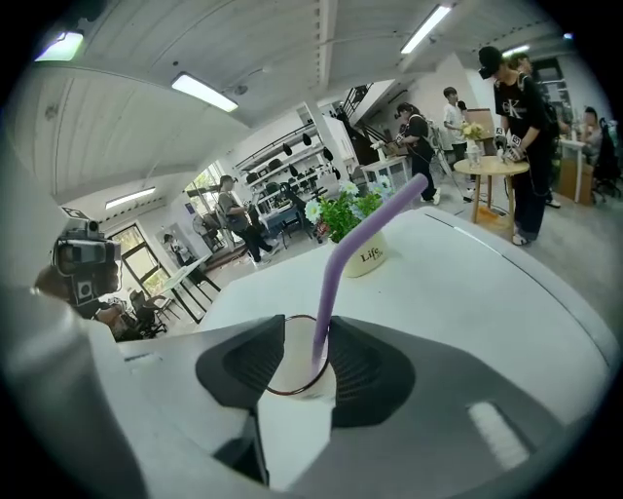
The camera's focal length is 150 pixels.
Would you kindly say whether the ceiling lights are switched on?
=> Yes, they are on.
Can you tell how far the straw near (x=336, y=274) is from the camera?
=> 10 cm
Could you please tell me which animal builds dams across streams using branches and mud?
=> Beavers build dams across streams using branches and mud.
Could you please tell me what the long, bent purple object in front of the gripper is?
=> It is a drinking straw.
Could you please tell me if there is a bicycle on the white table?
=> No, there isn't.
